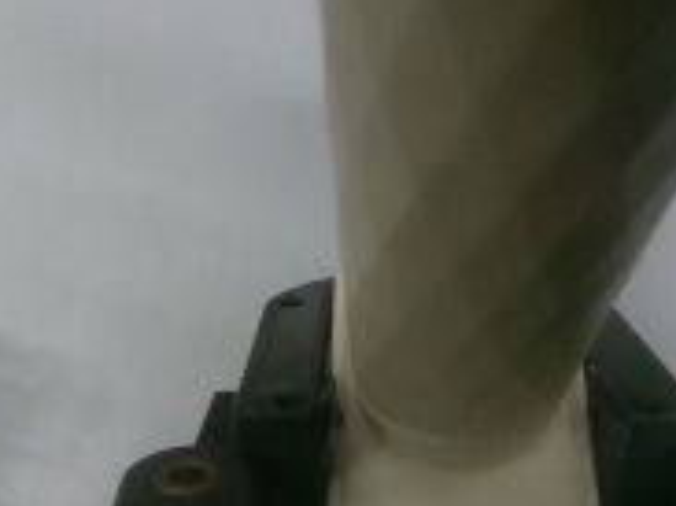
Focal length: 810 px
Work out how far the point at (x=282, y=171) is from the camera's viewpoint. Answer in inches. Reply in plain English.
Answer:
The camera is 8.3in from the point at (x=282, y=171).
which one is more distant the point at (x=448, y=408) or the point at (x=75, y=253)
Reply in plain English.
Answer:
Looks like the point at (x=75, y=253).
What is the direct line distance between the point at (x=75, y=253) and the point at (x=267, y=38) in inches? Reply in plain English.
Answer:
Roughly 3.3in in a straight line.
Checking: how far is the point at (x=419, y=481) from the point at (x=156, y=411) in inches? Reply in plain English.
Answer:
I get 4.3in.
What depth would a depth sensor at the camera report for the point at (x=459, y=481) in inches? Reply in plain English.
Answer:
It's 3.1in away.
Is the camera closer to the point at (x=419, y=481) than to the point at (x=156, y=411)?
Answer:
Yes.
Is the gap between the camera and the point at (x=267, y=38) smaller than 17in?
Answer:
Yes.
